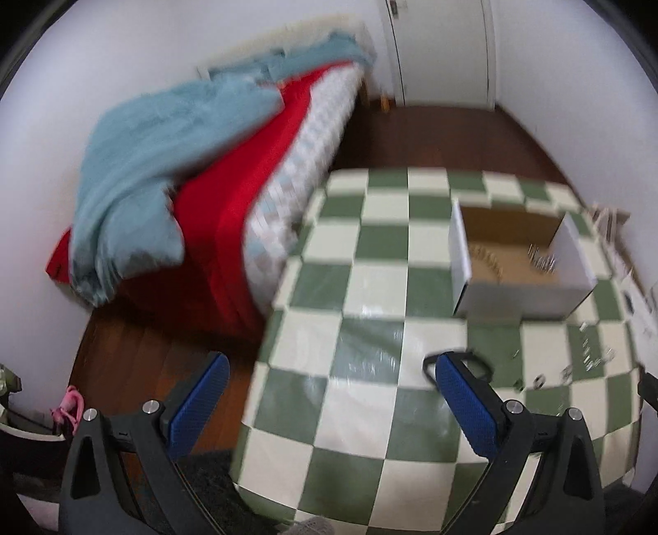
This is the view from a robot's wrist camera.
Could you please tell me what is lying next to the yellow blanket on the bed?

The blanket is blue, not yellow; it's by a red cover.

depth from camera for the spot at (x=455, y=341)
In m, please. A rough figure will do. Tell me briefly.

The depth of the spot at (x=455, y=341) is 0.25 meters.

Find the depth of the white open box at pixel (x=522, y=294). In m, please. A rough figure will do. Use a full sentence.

The photo places the white open box at pixel (x=522, y=294) at a depth of 0.21 meters.

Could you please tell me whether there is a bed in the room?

Yes, there is.

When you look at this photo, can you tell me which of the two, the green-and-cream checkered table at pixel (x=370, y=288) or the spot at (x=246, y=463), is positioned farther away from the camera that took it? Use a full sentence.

Of the two, the green-and-cream checkered table at pixel (x=370, y=288) and the spot at (x=246, y=463), the farther is the green-and-cream checkered table at pixel (x=370, y=288).

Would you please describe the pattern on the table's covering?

It has a checkered pattern of green and cream squares.

